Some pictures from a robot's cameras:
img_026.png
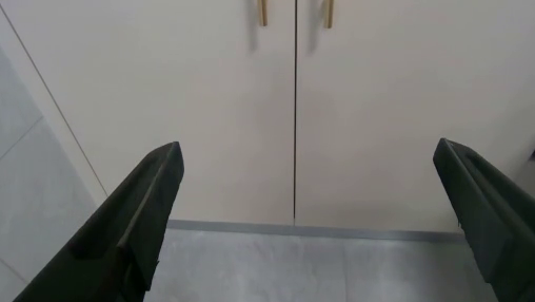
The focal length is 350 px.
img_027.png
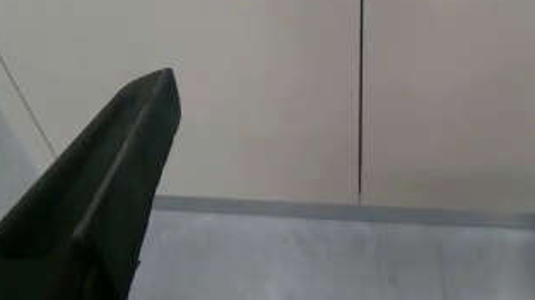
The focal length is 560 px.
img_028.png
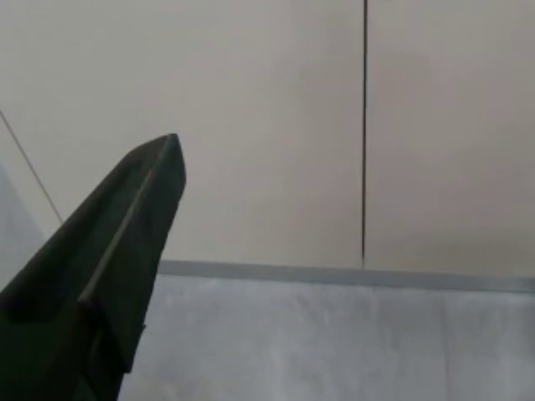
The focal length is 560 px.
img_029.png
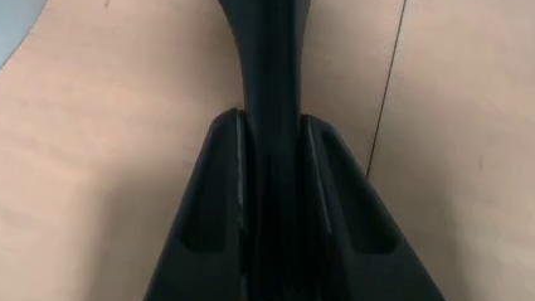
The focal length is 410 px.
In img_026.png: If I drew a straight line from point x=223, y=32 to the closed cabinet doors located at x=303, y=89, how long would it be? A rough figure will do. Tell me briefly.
5 inches

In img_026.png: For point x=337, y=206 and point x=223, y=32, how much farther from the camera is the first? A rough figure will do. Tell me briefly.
by 8 inches

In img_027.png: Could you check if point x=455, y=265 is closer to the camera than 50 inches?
yes

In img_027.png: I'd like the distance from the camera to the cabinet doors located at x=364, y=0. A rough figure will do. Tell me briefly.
20 inches.

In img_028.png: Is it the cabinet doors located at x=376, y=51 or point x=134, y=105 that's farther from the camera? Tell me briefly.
Point x=134, y=105 sits farther back.

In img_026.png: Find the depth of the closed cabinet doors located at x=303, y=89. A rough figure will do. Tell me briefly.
The camera is 20 inches from the closed cabinet doors located at x=303, y=89.

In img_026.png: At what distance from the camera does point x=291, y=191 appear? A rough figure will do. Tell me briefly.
I'd say 26 inches.

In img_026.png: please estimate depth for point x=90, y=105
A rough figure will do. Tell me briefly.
It's about 22 inches away.

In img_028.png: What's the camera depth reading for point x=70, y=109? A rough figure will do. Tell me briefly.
24 inches, roughly.

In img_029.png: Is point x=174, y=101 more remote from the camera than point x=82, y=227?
yes

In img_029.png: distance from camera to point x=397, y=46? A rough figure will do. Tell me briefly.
7 inches.

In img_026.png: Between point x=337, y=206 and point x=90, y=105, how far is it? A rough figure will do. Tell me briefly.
It comes to 19 inches.

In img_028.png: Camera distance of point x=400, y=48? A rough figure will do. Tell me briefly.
19 inches from the camera.

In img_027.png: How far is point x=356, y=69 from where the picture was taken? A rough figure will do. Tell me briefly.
The camera is 22 inches from point x=356, y=69.

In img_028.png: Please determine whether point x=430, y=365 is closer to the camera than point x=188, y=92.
no

